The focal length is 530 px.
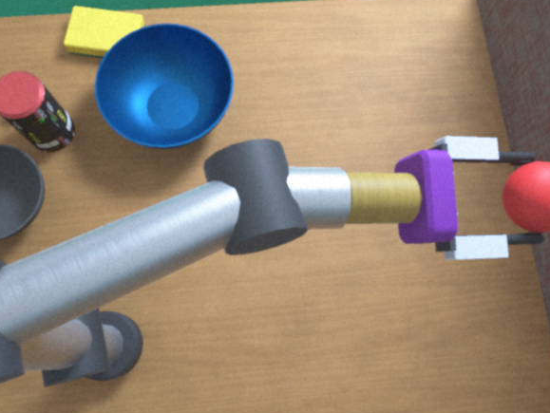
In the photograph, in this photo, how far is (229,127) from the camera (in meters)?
0.787

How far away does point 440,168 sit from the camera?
0.426 meters

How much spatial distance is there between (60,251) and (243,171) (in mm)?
134

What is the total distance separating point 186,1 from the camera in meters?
1.283

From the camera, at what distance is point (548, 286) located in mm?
712

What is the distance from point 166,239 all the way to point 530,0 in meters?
0.618

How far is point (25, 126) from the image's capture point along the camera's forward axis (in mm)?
679

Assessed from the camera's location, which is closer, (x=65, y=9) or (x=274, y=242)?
(x=274, y=242)

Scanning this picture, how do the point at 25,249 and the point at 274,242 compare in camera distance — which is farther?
the point at 25,249

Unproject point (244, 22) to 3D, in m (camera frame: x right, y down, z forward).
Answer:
(-0.048, -0.293, 0.836)

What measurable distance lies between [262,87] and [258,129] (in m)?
0.070

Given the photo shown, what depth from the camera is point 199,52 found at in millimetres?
775

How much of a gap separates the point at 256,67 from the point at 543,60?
40.4 centimetres

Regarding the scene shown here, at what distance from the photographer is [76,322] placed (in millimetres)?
515

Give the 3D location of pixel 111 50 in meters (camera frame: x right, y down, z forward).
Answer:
(-0.228, -0.217, 0.737)

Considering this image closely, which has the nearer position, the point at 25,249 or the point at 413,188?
the point at 413,188

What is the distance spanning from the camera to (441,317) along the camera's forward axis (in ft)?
2.356
